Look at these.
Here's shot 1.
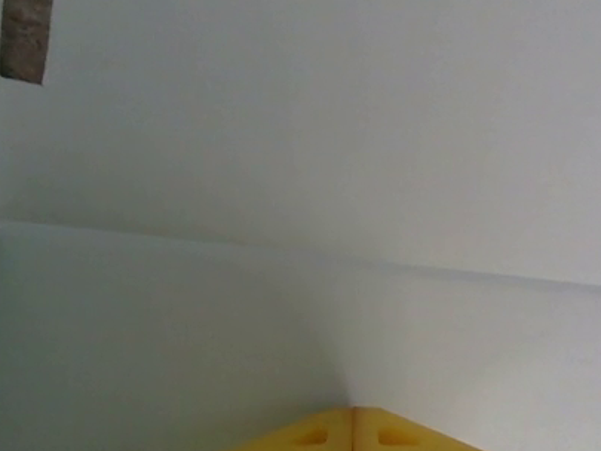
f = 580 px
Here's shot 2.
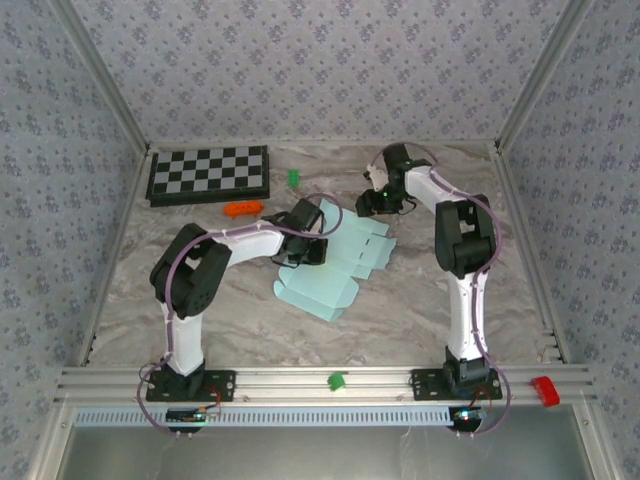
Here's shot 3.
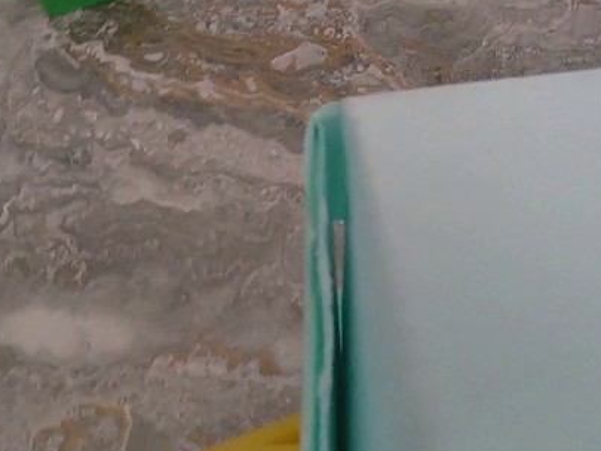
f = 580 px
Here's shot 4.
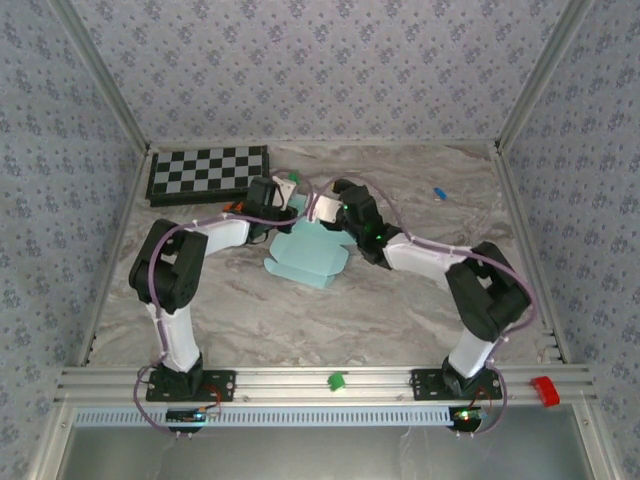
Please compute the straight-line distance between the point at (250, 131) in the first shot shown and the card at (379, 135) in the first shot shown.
19 mm
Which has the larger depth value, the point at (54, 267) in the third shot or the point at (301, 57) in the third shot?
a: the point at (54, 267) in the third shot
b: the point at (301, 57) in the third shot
b
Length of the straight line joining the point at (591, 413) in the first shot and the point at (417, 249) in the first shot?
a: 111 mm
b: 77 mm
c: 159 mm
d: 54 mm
d
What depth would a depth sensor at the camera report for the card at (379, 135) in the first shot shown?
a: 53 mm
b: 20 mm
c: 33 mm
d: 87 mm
d
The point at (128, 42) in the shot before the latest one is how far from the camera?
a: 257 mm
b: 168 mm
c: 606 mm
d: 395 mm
b
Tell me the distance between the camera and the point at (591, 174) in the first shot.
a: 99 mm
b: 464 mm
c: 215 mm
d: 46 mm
a
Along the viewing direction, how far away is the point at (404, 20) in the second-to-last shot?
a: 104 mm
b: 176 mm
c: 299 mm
b
